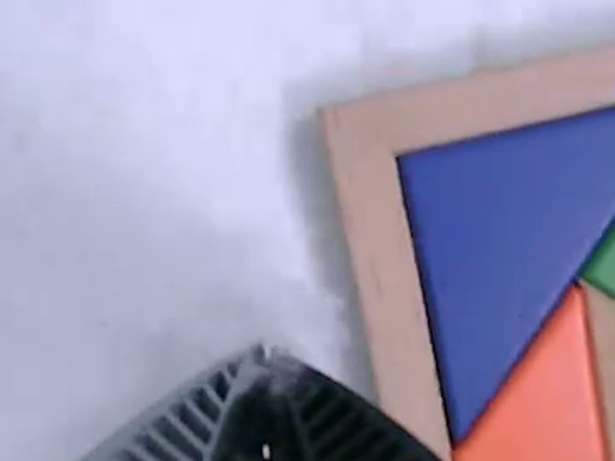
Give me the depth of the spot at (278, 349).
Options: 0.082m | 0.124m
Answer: 0.124m
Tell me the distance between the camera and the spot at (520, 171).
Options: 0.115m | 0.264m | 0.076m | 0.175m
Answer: 0.115m
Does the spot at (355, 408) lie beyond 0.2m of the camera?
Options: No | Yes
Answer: No
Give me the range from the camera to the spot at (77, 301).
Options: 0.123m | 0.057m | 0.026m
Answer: 0.123m
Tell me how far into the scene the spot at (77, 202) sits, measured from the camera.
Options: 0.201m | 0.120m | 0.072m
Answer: 0.120m
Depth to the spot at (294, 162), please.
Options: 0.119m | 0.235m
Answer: 0.119m
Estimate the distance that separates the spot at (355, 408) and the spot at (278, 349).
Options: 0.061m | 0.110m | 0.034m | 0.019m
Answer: 0.019m
